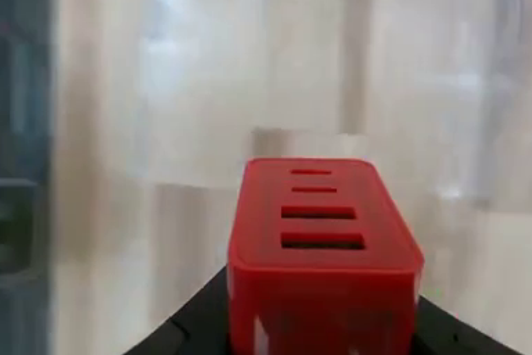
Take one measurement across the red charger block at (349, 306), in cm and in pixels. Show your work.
Real size ≈ 2.6 cm
Endpoints: (230, 306), (414, 306)
Size in pixels = 414 - 230 = 184 px
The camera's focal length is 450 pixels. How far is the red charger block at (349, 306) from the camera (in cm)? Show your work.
Depth = focal length × real size / size in pixels = 450 × 2.6 / 184 = 6.4 cm
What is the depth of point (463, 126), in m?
0.168
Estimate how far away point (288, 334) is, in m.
0.065
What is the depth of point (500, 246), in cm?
16.8
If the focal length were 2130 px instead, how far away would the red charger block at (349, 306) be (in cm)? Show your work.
Depth = focal length × real size / size in pixels = 2130 × 2.6 / 184 = 30.1 cm
